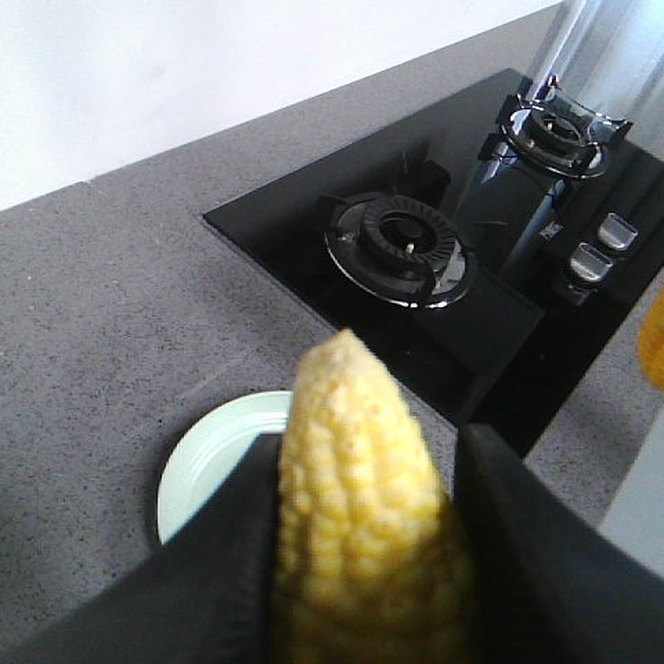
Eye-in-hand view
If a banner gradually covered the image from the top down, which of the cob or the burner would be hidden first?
the burner
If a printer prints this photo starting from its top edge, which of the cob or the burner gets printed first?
the burner
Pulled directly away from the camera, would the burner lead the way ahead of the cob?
yes
